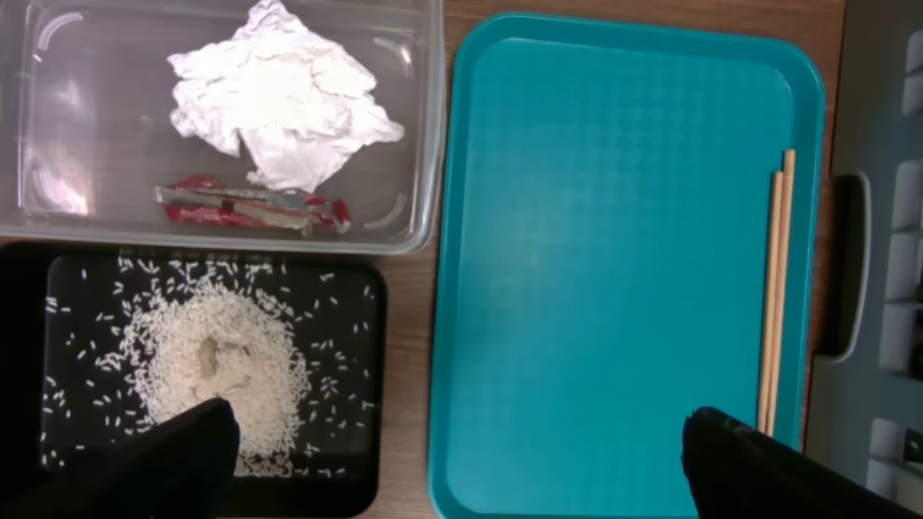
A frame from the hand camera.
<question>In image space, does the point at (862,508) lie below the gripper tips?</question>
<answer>Yes.</answer>
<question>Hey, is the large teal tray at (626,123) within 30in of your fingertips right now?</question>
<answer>Yes.</answer>
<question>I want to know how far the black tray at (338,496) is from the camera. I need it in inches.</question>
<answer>~14.5in.</answer>
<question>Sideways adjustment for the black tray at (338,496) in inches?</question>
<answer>Left: 3.9in.</answer>
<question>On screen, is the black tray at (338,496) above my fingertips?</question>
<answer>No.</answer>
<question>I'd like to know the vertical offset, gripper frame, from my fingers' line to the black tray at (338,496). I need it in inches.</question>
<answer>Down: 10.1in.</answer>
